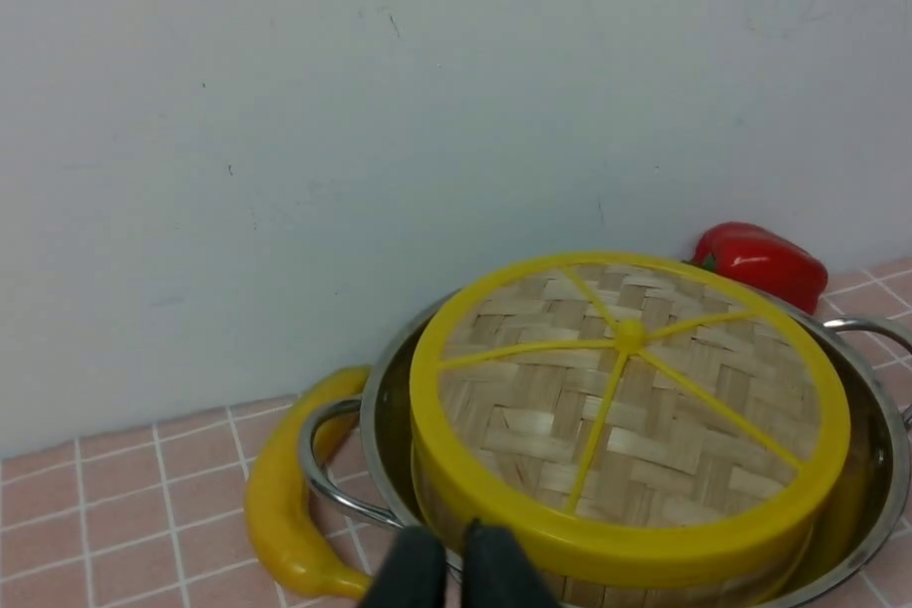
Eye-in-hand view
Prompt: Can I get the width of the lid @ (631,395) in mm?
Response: 210 mm

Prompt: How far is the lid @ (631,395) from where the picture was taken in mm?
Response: 418 mm

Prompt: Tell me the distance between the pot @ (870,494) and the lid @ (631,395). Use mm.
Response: 127 mm

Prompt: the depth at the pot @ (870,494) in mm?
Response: 432 mm

